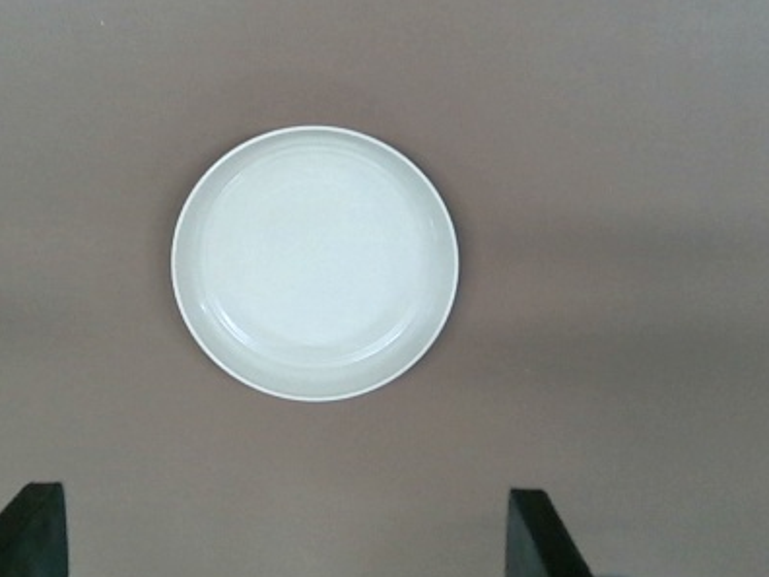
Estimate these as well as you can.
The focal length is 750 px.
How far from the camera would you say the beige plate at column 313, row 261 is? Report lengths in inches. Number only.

21.2

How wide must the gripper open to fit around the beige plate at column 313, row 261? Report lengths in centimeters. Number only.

19.9

